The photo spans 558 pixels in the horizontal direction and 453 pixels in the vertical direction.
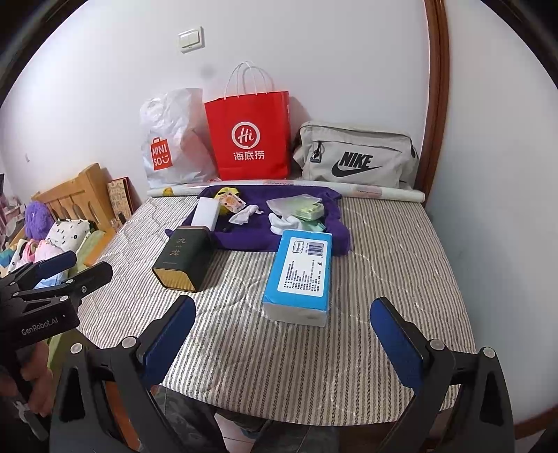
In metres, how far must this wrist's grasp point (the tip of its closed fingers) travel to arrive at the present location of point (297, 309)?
0.164

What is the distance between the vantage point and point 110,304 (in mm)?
338

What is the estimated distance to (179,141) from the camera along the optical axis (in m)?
0.534

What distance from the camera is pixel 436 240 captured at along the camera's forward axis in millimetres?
433

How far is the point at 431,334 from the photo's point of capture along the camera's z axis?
270 mm

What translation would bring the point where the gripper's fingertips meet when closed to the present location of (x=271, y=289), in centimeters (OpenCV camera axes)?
(-1.9, 3.7, 17.0)

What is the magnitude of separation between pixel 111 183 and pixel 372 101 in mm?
1196

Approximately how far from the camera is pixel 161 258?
0.347m

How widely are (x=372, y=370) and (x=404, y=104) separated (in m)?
0.748

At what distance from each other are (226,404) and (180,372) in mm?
88

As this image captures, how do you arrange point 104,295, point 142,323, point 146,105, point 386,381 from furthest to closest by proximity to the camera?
1. point 146,105
2. point 104,295
3. point 142,323
4. point 386,381

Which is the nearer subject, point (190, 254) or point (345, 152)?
point (190, 254)

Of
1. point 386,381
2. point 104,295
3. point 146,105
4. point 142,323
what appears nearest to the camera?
point 386,381

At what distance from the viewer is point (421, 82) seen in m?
0.460

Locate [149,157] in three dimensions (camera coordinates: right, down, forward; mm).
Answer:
(-446, -265, 579)

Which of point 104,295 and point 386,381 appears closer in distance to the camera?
point 386,381

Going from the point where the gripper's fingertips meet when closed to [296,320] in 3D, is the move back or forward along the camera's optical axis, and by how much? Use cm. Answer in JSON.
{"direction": "forward", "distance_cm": 17.4}

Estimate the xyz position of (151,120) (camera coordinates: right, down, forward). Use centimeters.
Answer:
(-41.4, -36.6, 50.7)

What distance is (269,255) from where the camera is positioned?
0.431 metres

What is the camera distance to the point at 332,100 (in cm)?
57.0

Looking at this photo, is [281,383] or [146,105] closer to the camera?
[281,383]

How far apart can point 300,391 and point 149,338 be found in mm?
250

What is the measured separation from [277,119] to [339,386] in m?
0.612

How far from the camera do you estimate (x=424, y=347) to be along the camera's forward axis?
6.4 cm

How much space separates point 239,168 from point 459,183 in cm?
69.1

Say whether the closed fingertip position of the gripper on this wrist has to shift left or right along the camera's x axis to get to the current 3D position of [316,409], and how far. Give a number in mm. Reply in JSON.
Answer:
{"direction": "right", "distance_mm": 43}

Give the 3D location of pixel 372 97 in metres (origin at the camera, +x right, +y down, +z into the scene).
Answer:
(0.286, -0.448, 0.540)
